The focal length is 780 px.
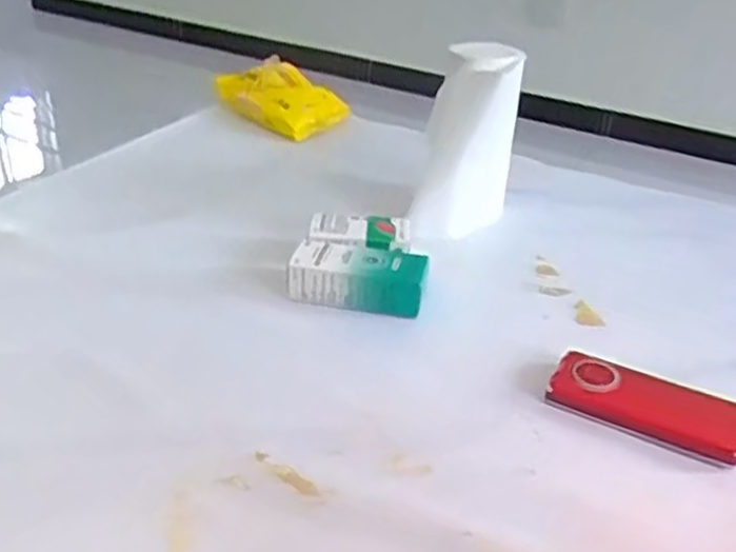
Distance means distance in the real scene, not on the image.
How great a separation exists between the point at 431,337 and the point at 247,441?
0.483 feet

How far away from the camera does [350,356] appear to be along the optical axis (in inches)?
20.59

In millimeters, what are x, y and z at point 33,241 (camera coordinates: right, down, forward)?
(-268, -27, 626)

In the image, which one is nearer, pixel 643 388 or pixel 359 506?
pixel 359 506

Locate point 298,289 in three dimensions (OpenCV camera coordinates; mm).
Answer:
(-52, 10, 581)

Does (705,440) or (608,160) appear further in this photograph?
(608,160)

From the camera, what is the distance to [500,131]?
2.135ft

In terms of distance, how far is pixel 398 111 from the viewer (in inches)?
53.72

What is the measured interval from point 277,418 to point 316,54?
3.246 feet

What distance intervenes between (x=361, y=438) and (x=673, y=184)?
0.980m

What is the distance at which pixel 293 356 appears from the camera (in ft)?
1.713

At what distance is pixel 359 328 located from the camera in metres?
0.550

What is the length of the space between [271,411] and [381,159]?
0.360 metres

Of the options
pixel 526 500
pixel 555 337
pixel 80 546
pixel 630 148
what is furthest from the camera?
pixel 630 148

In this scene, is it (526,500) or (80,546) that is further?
(526,500)

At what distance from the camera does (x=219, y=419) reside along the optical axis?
0.480 metres

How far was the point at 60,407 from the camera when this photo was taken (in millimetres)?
480

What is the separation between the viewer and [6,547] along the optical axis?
400 mm

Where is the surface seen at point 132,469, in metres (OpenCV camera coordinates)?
(-0.135, 0.111, 0.447)

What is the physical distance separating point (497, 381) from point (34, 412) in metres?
0.293

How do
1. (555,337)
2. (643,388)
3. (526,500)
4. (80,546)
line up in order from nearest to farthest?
(80,546) → (526,500) → (643,388) → (555,337)

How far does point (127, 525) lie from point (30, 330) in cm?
17.9

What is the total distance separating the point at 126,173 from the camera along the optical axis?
0.708 metres
